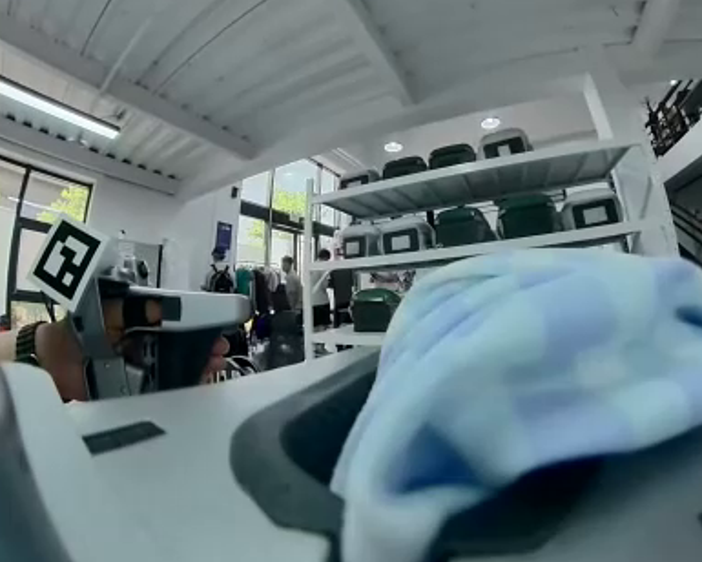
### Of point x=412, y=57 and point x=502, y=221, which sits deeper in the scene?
point x=412, y=57

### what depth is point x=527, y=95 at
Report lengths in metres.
1.46

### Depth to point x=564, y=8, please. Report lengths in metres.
0.81

